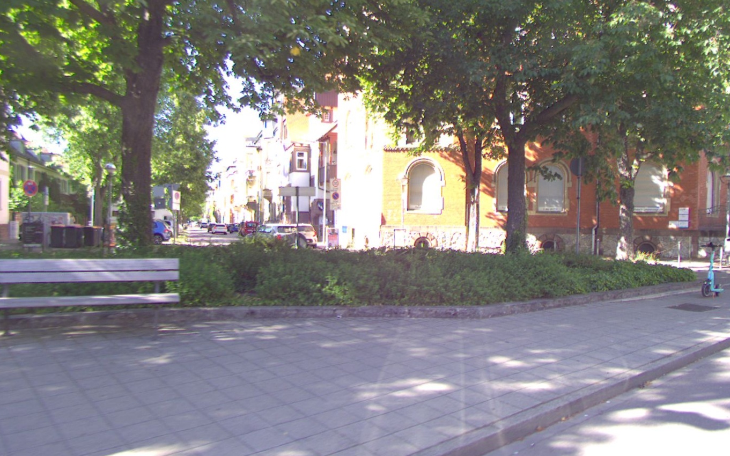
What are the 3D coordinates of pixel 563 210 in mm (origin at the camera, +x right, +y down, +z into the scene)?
(10062, -843, 26694)

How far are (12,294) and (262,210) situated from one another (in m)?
71.0

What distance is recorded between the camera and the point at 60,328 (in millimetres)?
6187

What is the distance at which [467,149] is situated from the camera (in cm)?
2414

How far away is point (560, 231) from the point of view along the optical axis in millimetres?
26664

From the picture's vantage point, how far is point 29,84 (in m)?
9.19

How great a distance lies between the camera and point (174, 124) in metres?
40.0

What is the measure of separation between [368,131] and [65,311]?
25.0 metres

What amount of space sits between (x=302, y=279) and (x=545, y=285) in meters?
4.29

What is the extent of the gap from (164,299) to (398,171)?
869 inches

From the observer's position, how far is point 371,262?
9081mm

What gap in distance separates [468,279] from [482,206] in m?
19.6

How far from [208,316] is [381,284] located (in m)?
2.59

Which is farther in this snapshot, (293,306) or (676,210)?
(676,210)

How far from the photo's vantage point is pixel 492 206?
1074 inches

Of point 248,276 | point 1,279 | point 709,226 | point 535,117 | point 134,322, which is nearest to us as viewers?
point 1,279

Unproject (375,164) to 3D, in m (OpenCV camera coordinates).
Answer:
(0.58, -3.27, 28.49)

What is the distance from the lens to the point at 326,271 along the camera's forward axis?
8.09 metres

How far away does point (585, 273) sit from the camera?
11.1 m

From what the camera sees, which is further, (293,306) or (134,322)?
(293,306)

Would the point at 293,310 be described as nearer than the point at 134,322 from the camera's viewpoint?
No

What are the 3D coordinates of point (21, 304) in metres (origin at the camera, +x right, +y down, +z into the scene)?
(-3.49, 0.75, 5.47)

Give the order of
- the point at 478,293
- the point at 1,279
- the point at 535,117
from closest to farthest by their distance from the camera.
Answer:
the point at 1,279
the point at 478,293
the point at 535,117
